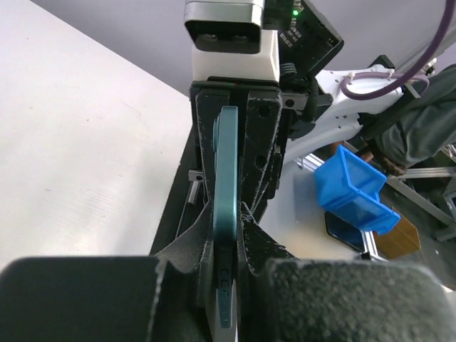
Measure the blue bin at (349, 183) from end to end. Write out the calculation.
Real size ≈ 25.0 cm
Edges: (318, 167), (397, 222)
Apparent size = sqrt((397 - 318)^2 + (222 - 167)^2) = 96 px
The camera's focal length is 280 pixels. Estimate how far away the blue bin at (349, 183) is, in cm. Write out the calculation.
Distance from the camera = focal length * real size / apparent size = 280 * 25.0 / 96 = 72.9 cm
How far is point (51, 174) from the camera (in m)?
0.406
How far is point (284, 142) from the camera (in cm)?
22.2
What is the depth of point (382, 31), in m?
0.595
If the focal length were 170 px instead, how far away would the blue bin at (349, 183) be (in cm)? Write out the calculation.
Distance from the camera = focal length * real size / apparent size = 170 * 25.0 / 96 = 44.3 cm
